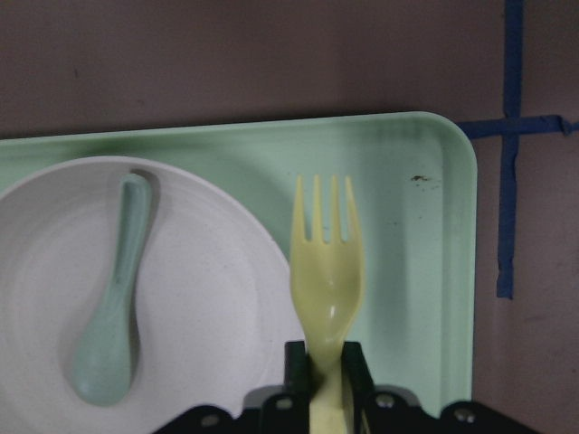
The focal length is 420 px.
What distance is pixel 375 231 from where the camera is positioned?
247 millimetres

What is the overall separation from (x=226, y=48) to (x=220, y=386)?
0.20 meters

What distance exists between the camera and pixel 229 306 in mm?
250

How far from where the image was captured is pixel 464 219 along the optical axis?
24.3cm

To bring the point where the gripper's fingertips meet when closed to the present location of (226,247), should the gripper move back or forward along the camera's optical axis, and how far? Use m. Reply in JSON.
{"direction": "forward", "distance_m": 0.082}

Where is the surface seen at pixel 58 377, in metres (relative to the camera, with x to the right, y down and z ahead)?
(-0.141, 0.097, 0.254)

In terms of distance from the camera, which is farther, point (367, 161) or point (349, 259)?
point (367, 161)

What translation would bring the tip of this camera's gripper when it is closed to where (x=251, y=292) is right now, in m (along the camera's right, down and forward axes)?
(-0.036, -0.014, 0.088)

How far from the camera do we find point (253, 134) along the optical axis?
236mm

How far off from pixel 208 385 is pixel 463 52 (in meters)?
0.24

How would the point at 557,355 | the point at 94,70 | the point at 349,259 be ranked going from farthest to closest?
1. the point at 557,355
2. the point at 94,70
3. the point at 349,259

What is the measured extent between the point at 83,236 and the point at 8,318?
68 millimetres

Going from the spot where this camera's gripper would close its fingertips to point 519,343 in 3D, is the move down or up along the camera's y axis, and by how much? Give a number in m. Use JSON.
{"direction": "down", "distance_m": 0.020}

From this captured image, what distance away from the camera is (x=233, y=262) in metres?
0.24

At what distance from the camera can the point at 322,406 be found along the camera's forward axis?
5.85 inches

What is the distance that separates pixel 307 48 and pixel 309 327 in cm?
15.5

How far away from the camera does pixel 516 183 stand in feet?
0.81

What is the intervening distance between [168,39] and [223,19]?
31 millimetres

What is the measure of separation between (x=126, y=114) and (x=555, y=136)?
24.6cm

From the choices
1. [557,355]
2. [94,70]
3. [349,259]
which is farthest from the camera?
[557,355]

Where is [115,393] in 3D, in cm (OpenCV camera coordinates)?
(-10.7, 10.7, 25.5)

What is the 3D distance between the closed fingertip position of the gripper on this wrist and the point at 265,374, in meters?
0.11

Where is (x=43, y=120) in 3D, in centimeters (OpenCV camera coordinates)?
(-13.8, -5.5, 23.4)

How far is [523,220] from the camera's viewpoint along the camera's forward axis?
24.9 cm

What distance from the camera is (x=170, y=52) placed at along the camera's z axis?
229mm

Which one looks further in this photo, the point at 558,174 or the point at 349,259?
the point at 558,174
